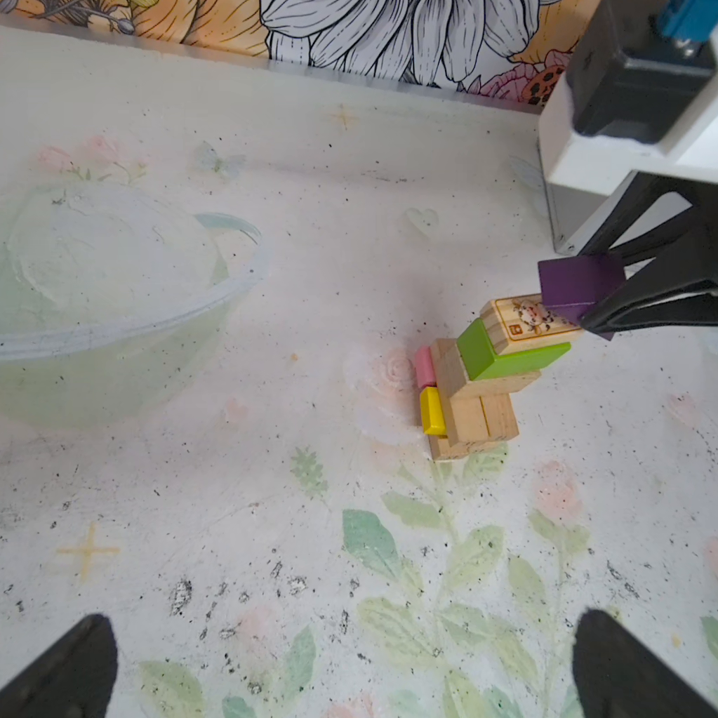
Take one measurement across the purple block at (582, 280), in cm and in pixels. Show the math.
Physical size ~ 3.0 cm
Endpoints: (579, 255), (586, 312)
Size in pixels = sqrt((586 - 579)**2 + (312 - 255)**2) = 57 px
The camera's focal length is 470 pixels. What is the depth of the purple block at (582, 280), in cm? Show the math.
Depth = focal length * physical size / size in pixels = 470 * 3.0 / 57 = 24.7 cm
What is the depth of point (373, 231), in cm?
43.7
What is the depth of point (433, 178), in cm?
48.6
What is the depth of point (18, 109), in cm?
39.1
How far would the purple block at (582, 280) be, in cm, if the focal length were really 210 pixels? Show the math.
Depth = focal length * physical size / size in pixels = 210 * 3.0 / 57 = 11.1 cm
